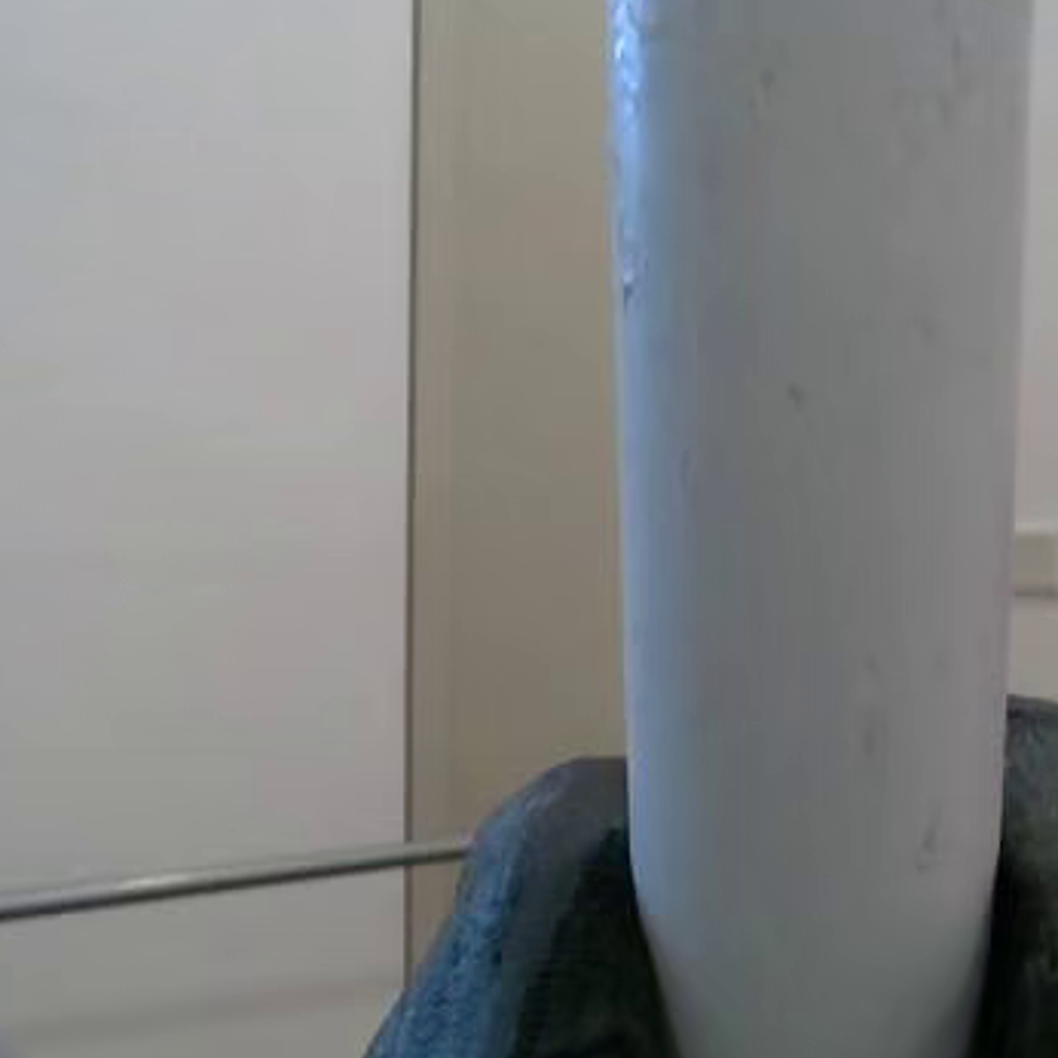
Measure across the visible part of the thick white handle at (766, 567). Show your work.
True size ~ 2.1 cm
Edges: (625, 567), (1010, 567)
Size in pixels = 1010 - 625 = 385 px
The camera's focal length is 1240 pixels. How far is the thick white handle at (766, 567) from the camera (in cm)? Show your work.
Distance from the camera = focal length * true size / size in pixels = 1240 * 2.1 / 385 = 6.8 cm
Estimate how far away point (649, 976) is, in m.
0.070
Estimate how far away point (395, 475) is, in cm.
105.9
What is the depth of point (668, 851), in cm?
6.9
